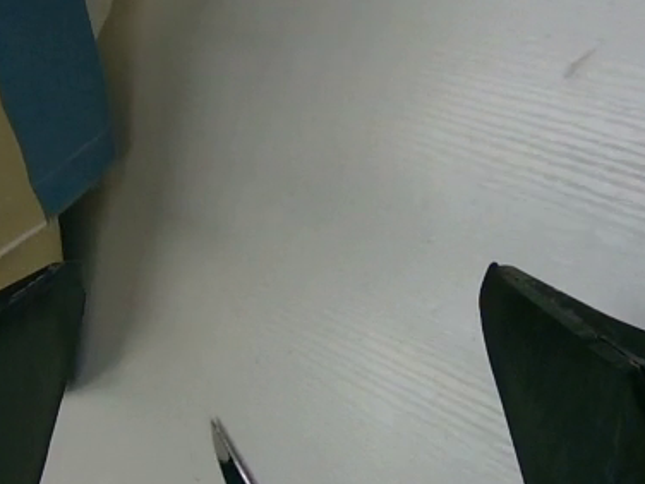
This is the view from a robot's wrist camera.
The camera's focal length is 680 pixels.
the camera and pixel (530, 241) less than 6.1 in apart?
no
Which is the closer of the two, pixel (584, 55) or pixel (223, 102)?
pixel (584, 55)
Report the depth value at pixel (479, 205).
10.6 in
how far away is pixel (558, 160) from the camera in this shot
10.0 in
Pixel (400, 95) is how far from the camera?
11.3 in
Can you tell how far pixel (295, 182) is from the camera?
12.5 in
What's the 3D distance pixel (295, 182) to pixel (223, 102)?
2.6 in
